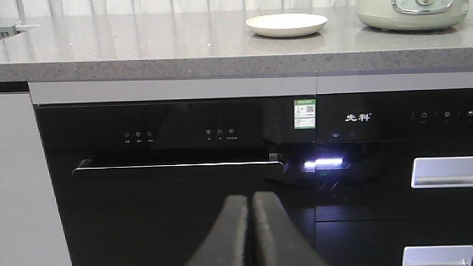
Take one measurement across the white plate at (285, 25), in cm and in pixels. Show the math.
Physical span ≈ 17.6 cm
Edges: (247, 25), (324, 25)
Span in the image = 324 − 247 = 77 px
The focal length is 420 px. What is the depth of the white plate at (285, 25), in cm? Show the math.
Distance from the camera = focal length × physical span ÷ span in the image = 420 × 17.6 ÷ 77 = 96.0 cm
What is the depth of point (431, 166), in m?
0.916
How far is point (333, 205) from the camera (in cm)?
95.6
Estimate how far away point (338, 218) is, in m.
0.969
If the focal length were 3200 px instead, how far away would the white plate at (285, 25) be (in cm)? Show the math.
Distance from the camera = focal length × physical span ÷ span in the image = 3200 × 17.6 ÷ 77 = 731.4 cm
